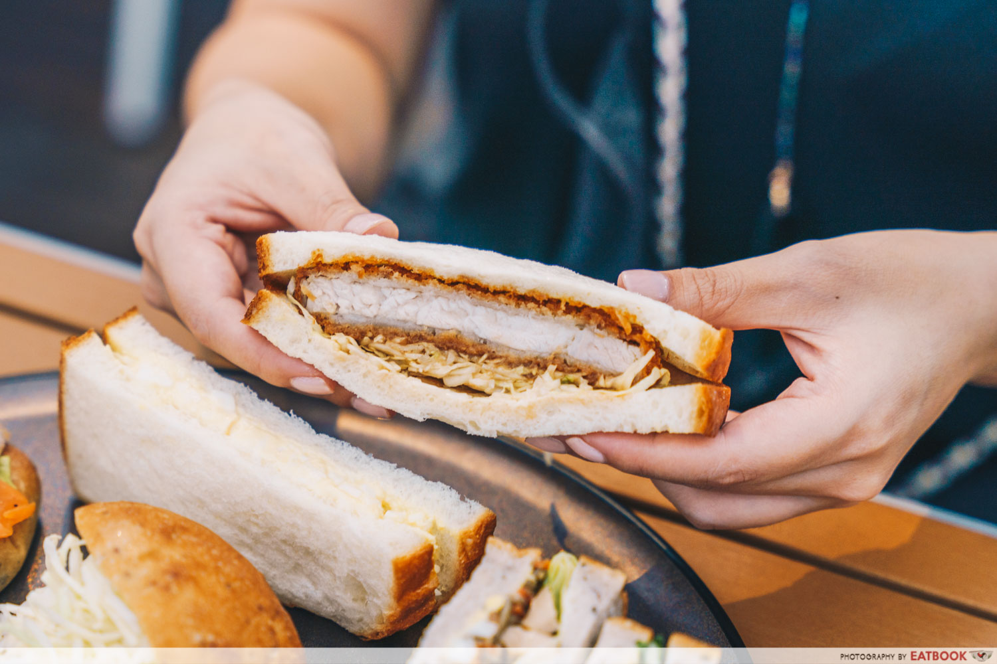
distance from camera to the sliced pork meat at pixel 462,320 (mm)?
207

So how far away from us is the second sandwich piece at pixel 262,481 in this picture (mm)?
200

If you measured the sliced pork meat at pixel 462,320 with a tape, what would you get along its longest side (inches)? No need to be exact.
4

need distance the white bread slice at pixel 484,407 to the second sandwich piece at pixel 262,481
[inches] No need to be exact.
2

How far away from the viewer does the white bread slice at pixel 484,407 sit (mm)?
193

